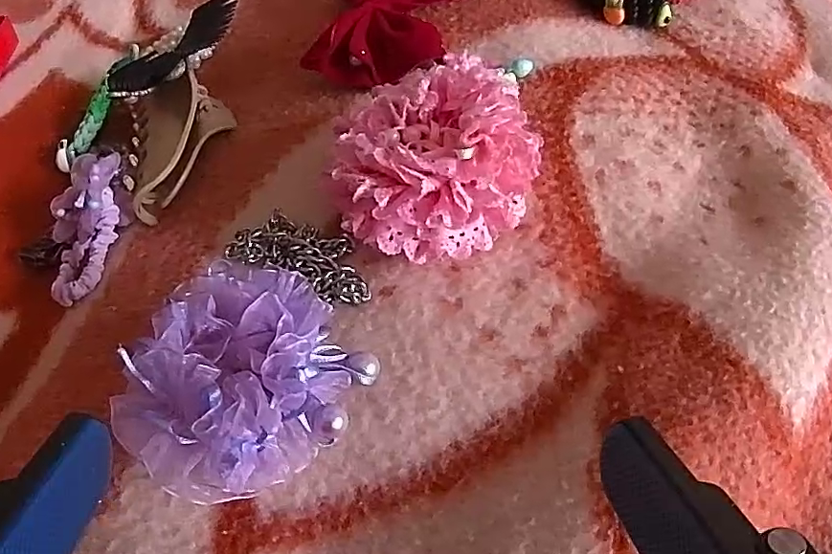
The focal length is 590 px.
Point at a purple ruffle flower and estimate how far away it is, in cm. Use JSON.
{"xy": [235, 385], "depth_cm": 16.9}
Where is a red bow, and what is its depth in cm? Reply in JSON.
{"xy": [378, 39], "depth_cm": 30.7}
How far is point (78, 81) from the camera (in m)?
0.379
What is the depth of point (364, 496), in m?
0.174
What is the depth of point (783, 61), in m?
0.277
